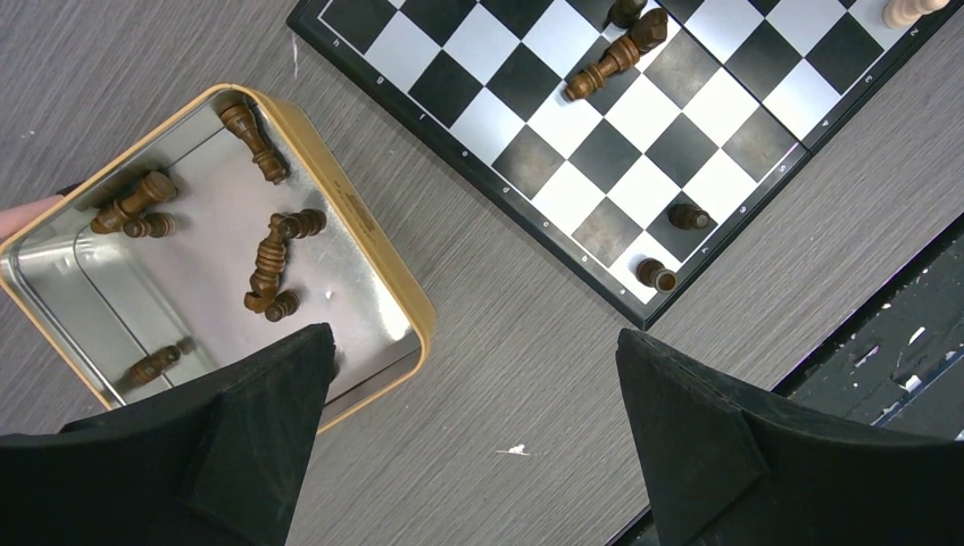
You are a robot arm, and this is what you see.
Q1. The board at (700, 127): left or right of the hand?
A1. right

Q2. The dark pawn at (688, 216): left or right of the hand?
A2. right

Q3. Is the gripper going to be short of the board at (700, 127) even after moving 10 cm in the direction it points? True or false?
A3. True

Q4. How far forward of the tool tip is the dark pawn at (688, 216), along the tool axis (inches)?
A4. 4.7

